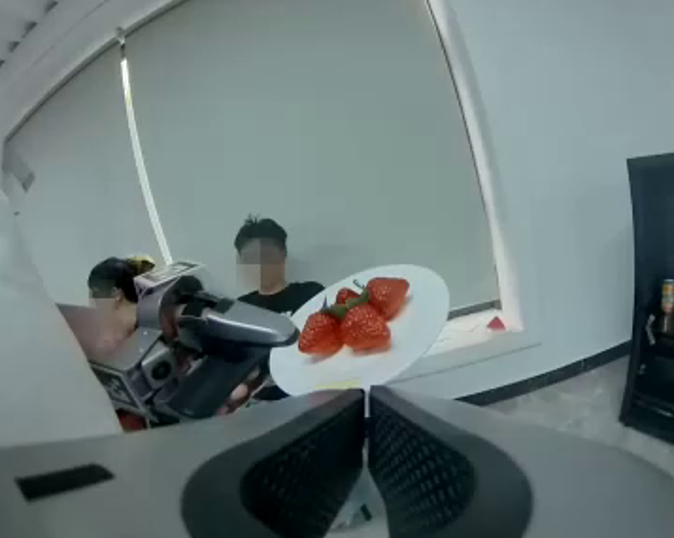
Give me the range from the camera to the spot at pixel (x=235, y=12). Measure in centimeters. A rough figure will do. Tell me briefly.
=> From where the picture was taken, the spot at pixel (x=235, y=12) is about 113 cm away.
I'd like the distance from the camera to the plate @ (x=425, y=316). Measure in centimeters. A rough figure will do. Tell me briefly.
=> The estimated depth of the plate @ (x=425, y=316) from the camera is 18 cm.
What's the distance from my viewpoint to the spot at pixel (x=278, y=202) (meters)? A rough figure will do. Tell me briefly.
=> The spot at pixel (x=278, y=202) sits 1.35 m from the camera.
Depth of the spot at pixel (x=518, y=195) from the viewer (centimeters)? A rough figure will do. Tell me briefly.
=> The spot at pixel (x=518, y=195) has a depth from the camera of 102 cm.
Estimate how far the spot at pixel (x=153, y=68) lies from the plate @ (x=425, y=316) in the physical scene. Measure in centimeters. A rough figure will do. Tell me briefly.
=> The straight-line distance between the plate @ (x=425, y=316) and the spot at pixel (x=153, y=68) is 191 cm.
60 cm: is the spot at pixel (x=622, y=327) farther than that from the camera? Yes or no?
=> yes
